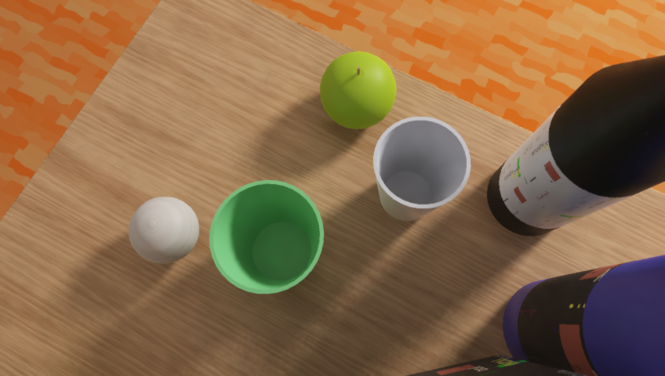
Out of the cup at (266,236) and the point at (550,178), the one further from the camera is the cup at (266,236).
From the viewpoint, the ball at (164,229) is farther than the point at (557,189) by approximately 75 mm.
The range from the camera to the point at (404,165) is 460 mm.
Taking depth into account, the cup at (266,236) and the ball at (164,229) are 94 mm apart.
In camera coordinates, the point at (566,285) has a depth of 337 mm.
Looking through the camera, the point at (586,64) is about 1301 mm away.
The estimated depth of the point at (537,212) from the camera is 386 mm.
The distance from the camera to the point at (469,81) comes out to 1299 mm.
